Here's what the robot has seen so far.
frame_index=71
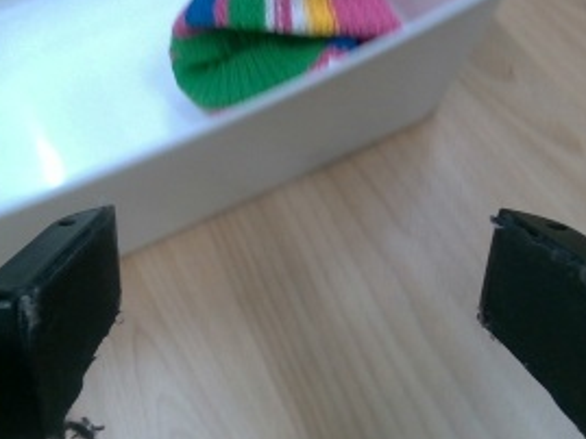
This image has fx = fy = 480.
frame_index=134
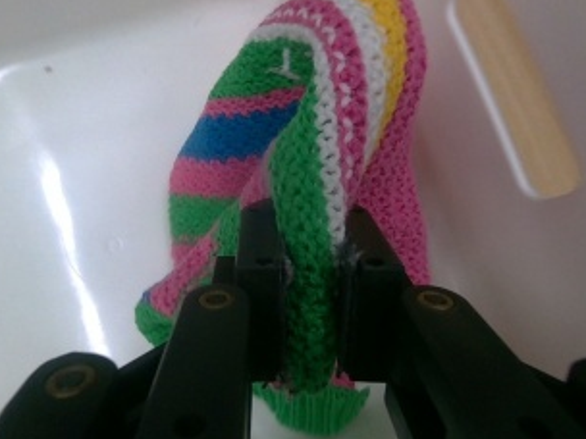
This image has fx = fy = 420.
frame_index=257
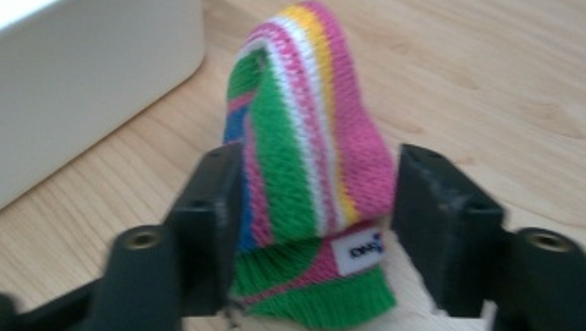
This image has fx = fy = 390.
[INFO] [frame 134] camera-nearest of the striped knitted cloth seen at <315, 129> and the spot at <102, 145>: the striped knitted cloth seen at <315, 129>
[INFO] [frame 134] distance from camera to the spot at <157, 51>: 17.3 centimetres
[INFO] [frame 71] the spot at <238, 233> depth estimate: 22.2 centimetres
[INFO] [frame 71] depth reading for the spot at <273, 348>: 20.4 centimetres
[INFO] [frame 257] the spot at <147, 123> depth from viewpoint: 22.4 centimetres
